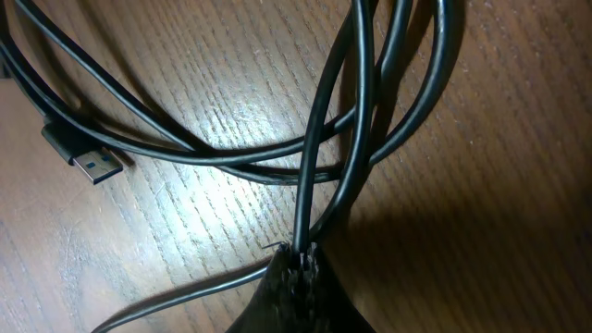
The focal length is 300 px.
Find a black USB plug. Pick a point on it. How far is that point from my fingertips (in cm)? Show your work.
Where the fingertips would meet: at (292, 275), depth ≈ 9.5 cm
Black USB plug: at (85, 155), depth ≈ 11.6 cm
Forward = object depth - fingertip depth = 11.6 - 9.5 = 2.1 cm
Right of the fingertips ≈ -8.1 cm
Down from the fingertips ≈ -3.8 cm
Straight-line distance = √(forward² + right² + down²) = √(2.1² + (-8.1)² + (-3.8)²) = 9.2 cm
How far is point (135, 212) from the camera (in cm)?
12.4
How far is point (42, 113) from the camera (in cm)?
12.2
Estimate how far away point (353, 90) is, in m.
0.090
